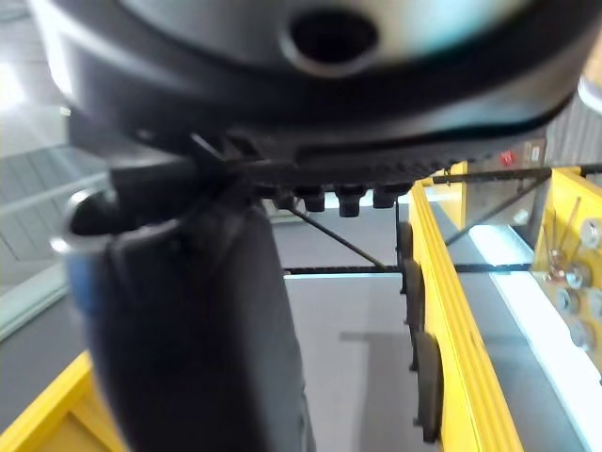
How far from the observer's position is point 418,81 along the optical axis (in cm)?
5.7

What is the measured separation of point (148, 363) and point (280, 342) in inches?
1.12

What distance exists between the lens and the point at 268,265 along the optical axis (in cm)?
7.0

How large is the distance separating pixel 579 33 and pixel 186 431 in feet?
0.368

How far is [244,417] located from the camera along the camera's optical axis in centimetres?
6.3

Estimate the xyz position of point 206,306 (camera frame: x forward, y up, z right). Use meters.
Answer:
(0.054, -0.015, -0.019)

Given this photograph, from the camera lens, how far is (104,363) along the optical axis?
0.053 metres

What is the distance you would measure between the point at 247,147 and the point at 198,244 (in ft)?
0.081

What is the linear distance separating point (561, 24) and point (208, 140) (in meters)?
0.072

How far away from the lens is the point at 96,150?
0.058m

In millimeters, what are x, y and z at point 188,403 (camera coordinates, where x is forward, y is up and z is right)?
(58, -35, -24)

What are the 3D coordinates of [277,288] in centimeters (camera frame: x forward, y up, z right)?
(7.2, -1.5, -0.7)

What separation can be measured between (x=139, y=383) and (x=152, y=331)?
0.012 meters

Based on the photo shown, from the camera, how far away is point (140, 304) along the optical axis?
50 millimetres

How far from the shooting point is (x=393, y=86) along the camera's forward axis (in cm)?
5.8

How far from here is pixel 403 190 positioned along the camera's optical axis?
0.347 ft

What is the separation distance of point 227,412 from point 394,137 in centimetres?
7.0

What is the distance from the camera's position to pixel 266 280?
2.68 inches
